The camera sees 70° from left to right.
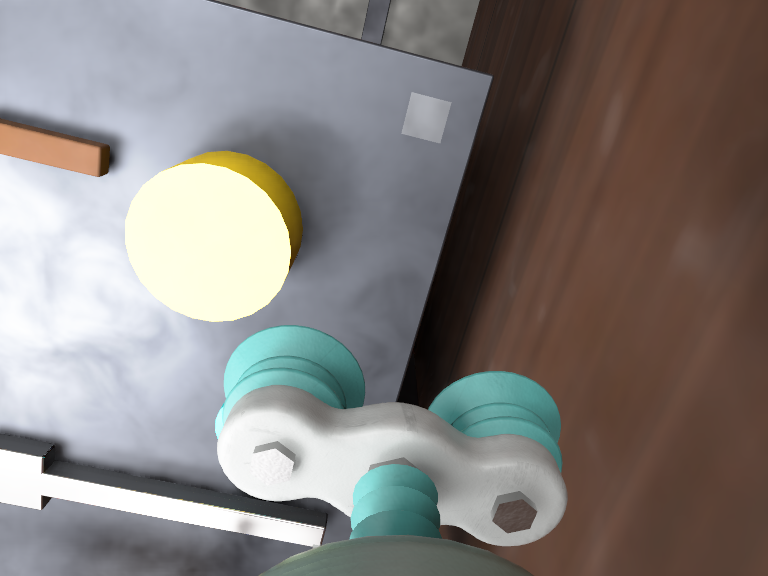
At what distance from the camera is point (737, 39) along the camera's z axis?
208 millimetres

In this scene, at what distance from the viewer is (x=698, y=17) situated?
23.9 centimetres

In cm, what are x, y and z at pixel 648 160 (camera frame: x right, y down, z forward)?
(12.1, -5.9, 25.3)

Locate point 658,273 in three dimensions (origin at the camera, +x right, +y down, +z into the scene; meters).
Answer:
(0.112, -0.006, 0.224)

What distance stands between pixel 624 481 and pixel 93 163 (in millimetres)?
346

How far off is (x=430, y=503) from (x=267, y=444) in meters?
0.032

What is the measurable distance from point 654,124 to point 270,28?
22.4cm

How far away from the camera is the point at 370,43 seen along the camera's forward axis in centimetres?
33.6

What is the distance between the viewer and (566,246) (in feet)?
1.067

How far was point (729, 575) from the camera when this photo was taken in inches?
6.12

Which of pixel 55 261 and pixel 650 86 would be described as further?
pixel 55 261

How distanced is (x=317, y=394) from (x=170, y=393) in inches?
14.11

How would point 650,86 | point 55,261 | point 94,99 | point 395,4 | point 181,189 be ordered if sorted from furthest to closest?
point 395,4 > point 55,261 > point 94,99 > point 181,189 > point 650,86

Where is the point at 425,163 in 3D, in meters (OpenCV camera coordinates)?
(0.027, -0.082, 0.363)

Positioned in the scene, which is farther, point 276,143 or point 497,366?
point 497,366

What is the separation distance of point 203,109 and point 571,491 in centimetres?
30.5

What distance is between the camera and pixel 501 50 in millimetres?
656

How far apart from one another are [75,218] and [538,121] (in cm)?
35.1

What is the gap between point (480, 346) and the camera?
456mm

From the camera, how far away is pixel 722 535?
161 millimetres

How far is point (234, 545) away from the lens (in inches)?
19.24

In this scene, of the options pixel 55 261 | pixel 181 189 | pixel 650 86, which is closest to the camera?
pixel 650 86
